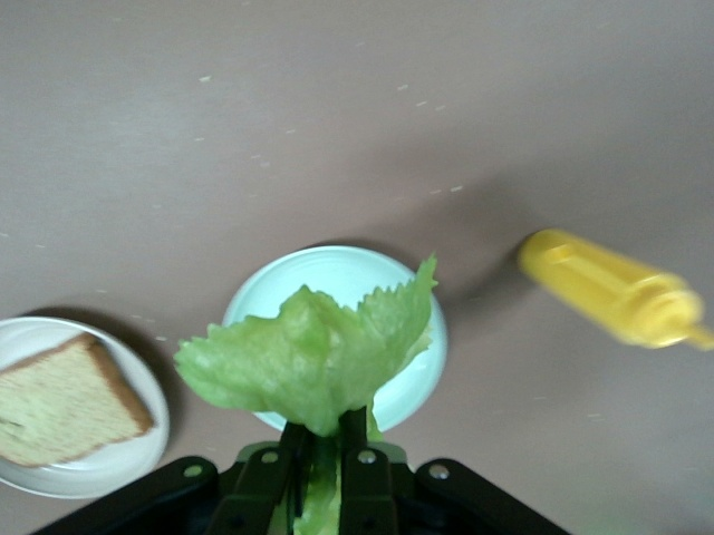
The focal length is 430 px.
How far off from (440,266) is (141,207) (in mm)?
268

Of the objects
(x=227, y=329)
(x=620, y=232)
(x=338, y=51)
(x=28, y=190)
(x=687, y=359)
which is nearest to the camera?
(x=227, y=329)

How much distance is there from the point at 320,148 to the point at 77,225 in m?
0.221

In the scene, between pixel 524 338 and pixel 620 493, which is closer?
pixel 524 338

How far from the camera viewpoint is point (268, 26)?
32.9 cm

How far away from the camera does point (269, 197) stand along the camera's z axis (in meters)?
0.371

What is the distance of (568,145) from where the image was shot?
14.51 inches

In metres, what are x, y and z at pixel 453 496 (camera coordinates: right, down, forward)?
(0.022, 0.053, 0.100)

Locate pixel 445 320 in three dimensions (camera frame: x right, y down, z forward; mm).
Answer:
(83, 49, 416)

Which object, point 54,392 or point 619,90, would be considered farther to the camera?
point 54,392

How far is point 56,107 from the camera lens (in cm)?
34.0

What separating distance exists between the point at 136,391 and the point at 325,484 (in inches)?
13.79

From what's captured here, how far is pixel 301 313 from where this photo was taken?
148mm

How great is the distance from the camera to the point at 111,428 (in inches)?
16.21

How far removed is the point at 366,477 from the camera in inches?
4.26

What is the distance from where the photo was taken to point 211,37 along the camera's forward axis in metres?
0.330

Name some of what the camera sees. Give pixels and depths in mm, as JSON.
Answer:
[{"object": "yellow squeeze bottle", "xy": [611, 288], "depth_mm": 281}, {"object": "crinkled green lettuce leaf", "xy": [310, 358], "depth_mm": 147}]

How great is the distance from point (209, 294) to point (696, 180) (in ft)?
1.483
